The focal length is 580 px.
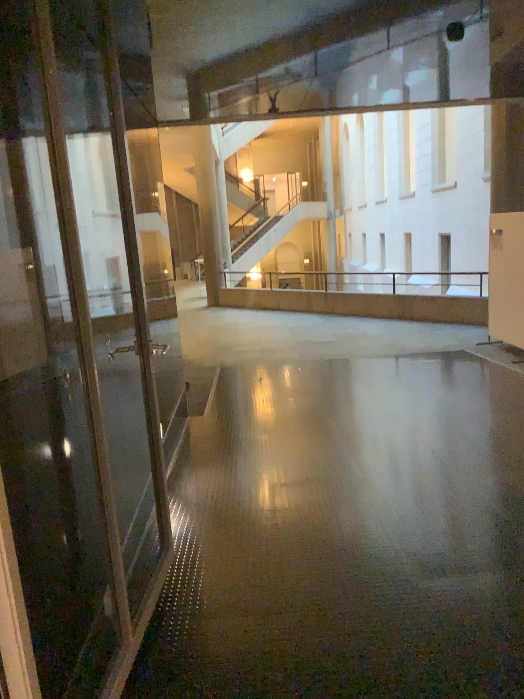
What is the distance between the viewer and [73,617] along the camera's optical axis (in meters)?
2.20

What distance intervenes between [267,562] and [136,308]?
4.48ft

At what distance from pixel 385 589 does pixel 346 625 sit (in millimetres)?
306

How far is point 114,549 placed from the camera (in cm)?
209

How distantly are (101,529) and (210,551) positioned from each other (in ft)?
3.02

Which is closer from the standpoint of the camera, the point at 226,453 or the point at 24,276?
the point at 24,276

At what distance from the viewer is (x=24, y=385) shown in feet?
5.64

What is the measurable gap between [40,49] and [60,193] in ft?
1.36

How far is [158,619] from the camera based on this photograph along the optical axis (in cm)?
235

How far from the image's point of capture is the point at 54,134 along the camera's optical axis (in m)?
1.77

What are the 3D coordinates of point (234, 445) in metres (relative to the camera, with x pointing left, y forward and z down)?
(0.20, 4.48, 0.80)

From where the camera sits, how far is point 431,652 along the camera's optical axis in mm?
2088

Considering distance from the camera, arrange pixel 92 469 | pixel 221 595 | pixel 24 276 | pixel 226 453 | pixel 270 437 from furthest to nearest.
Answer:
pixel 270 437 > pixel 226 453 > pixel 221 595 > pixel 92 469 > pixel 24 276

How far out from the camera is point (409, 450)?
13.4ft

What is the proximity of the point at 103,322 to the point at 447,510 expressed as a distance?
211 cm

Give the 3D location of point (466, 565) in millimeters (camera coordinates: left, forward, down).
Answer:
(-946, 2645, 1026)

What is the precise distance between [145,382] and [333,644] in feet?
4.32

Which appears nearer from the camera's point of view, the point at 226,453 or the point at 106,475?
the point at 106,475

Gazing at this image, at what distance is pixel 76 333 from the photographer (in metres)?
1.95

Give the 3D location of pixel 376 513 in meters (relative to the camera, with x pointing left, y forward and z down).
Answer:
(-0.65, 3.23, 0.96)

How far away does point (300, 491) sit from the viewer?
3596 millimetres

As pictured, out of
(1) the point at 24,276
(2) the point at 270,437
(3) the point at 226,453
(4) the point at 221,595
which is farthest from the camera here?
(2) the point at 270,437
